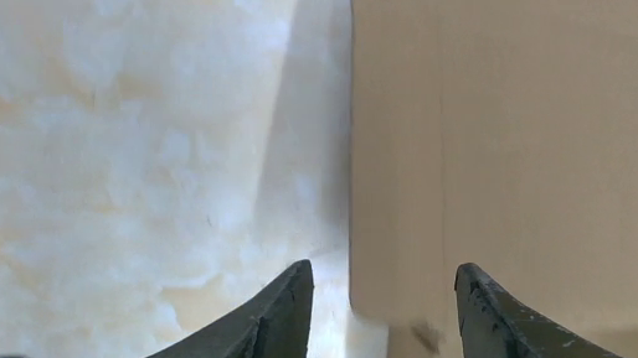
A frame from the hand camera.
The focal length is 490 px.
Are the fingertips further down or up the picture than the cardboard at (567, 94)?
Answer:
The fingertips are further down in the picture.
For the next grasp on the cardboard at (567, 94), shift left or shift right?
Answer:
The answer is right.
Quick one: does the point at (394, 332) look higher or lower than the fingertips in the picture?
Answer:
In the picture, the point at (394, 332) appears lower than the fingertips.
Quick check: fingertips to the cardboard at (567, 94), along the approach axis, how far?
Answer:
150 mm forward.
